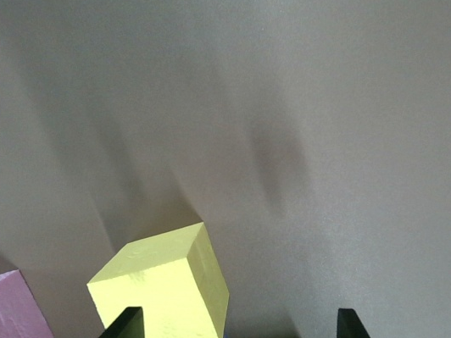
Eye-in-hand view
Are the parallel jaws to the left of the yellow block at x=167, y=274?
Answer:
No
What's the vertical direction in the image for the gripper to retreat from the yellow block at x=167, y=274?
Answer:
Down
